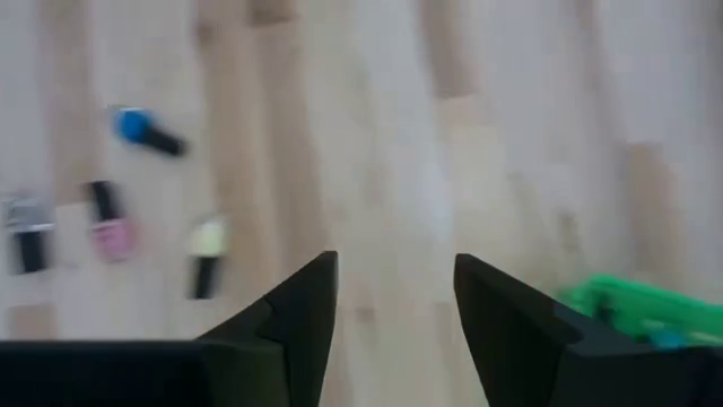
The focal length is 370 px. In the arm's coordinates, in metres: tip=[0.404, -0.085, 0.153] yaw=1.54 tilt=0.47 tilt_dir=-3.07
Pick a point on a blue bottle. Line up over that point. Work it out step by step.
Blue bottle: pixel (145, 130)
Where the gripper would land: (388, 255)
Gap right in the picture: about -0.183 m
Gap up in the picture: about 0.092 m
Picture right, in the arm's axes = (cos(yaw), sin(yaw)) = (cos(1.54), sin(1.54)) = (0.031, 1.000)
Picture up, in the arm's axes = (-sin(yaw), cos(yaw)) = (-1.000, 0.031)
Move = gap right * picture right + gap up * picture up = -0.183 * (0.031, 1.000) + 0.092 * (-1.000, 0.031) = (-0.098, -0.180) m
Goal = tip + move = (0.404, -0.085) + (-0.098, -0.180) = (0.306, -0.265) m
Distance to move = sqrt((-0.098)^2 + (-0.180)^2) = 0.205 m
Lined up to begin with (within 0.02 m)? 0.205 >= 0.02, so no
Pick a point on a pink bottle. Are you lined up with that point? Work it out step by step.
Pink bottle: pixel (109, 224)
Where the gripper would land: (388, 255)
Gap right in the picture: about -0.213 m
Gap up in the picture: about 0.022 m
Picture right, in the arm's axes = (cos(yaw), sin(yaw)) = (cos(1.54), sin(1.54)) = (0.031, 1.000)
Picture up, in the arm's axes = (-sin(yaw), cos(yaw)) = (-1.000, 0.031)
Move = gap right * picture right + gap up * picture up = -0.213 * (0.031, 1.000) + 0.022 * (-1.000, 0.031) = (-0.029, -0.212) m
Goal = tip + move = (0.404, -0.085) + (-0.029, -0.212) = (0.375, -0.297) m
Distance to move = sqrt((-0.029)^2 + (-0.212)^2) = 0.214 m
Lined up (within 0.02 m)? 0.214 >= 0.02, so no
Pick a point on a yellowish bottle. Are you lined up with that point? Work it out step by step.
Yellowish bottle: pixel (206, 254)
Where the gripper would land: (388, 255)
Gap right in the picture: about -0.135 m
Gap up in the picture: about 0.000 m
Picture right, in the arm's axes = (cos(yaw), sin(yaw)) = (cos(1.54), sin(1.54)) = (0.031, 1.000)
Picture up, in the arm's axes = (-sin(yaw), cos(yaw)) = (-1.000, 0.031)
Move = gap right * picture right + gap up * picture up = -0.135 * (0.031, 1.000) + 0.000 * (-1.000, 0.031) = (-0.004, -0.135) m
Goal = tip + move = (0.404, -0.085) + (-0.004, -0.135) = (0.400, -0.220) m
Distance to move = sqrt((-0.004)^2 + (-0.135)^2) = 0.135 m
Lined up (within 0.02 m)? 0.135 >= 0.02, so no
